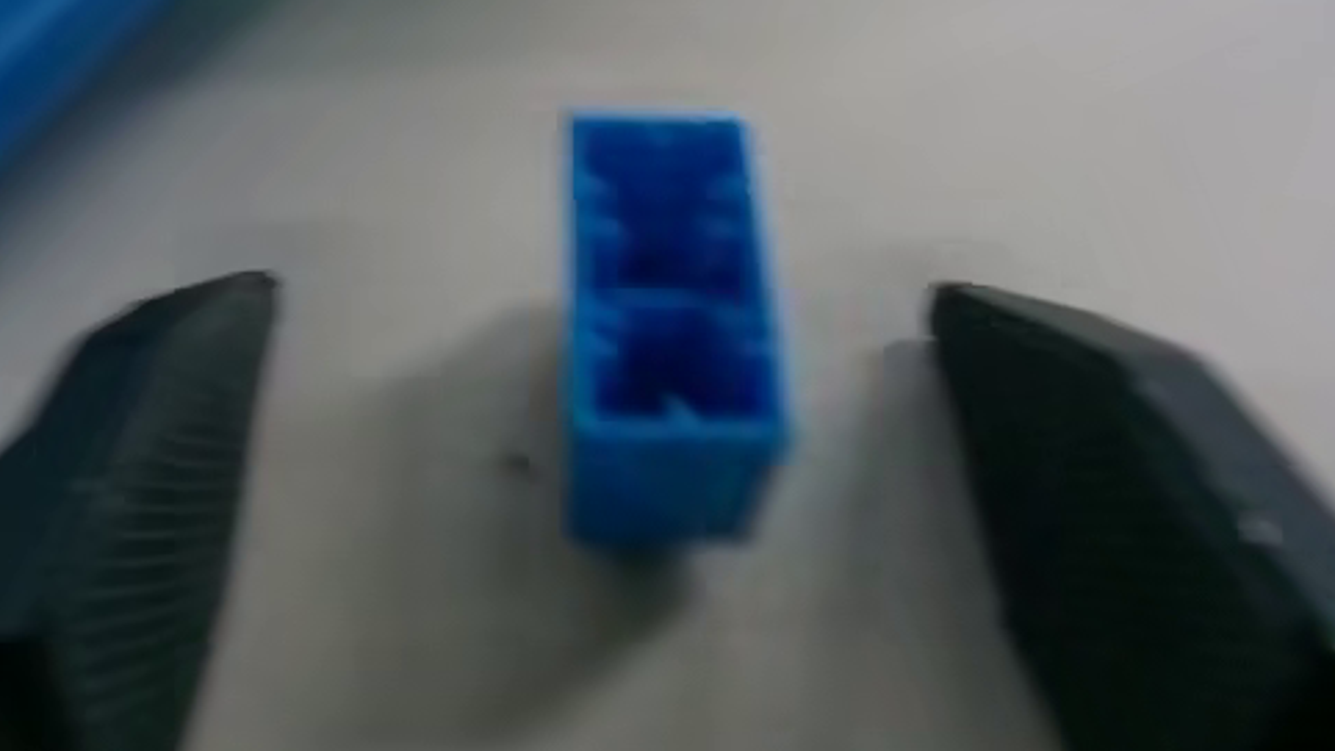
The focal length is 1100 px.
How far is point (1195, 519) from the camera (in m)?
0.065
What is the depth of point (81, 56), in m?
0.100
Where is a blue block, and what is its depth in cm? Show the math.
Position in the image: (674, 342)
Endpoints: (678, 117), (678, 544)
Apparent size = 544 - 117 = 427 px
True size ≈ 3.7 cm
Depth = focal length · true size / apparent size = 1100 · 3.7 / 427 = 9.5 cm
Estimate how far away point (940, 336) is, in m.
0.104
